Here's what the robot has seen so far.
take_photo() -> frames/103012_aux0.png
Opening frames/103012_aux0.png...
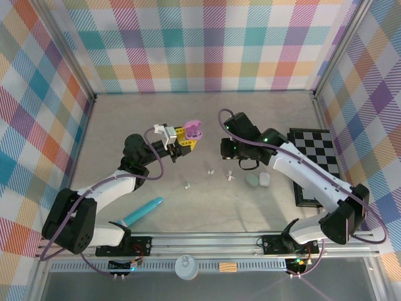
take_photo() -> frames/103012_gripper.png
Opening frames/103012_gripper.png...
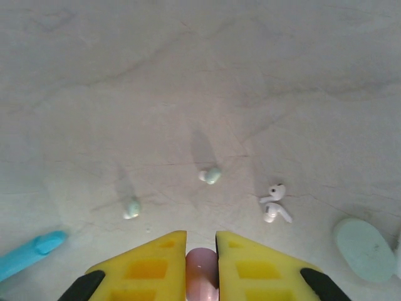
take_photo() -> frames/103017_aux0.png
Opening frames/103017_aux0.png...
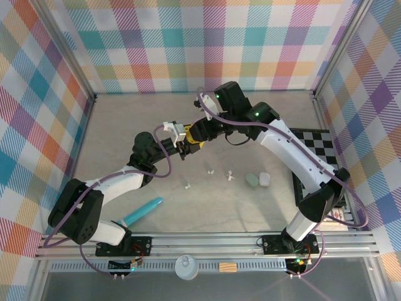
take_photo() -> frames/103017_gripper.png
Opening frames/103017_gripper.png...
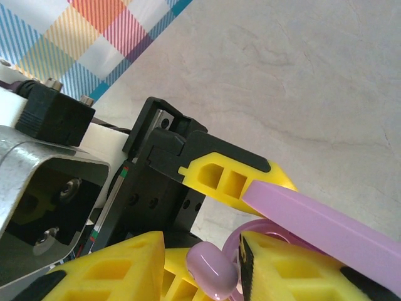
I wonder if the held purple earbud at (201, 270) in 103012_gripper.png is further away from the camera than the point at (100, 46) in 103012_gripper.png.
No

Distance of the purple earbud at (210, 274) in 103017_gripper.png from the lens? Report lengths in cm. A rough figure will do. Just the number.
8

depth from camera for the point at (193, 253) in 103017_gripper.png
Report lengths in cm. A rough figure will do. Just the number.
9

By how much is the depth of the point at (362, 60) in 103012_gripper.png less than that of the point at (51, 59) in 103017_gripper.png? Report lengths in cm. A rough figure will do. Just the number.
28

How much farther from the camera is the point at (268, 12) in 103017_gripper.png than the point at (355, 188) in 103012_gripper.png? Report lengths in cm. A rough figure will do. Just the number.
23

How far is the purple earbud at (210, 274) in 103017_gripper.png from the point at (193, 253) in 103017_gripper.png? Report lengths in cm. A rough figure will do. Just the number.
1

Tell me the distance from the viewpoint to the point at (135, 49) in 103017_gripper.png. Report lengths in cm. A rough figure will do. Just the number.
66

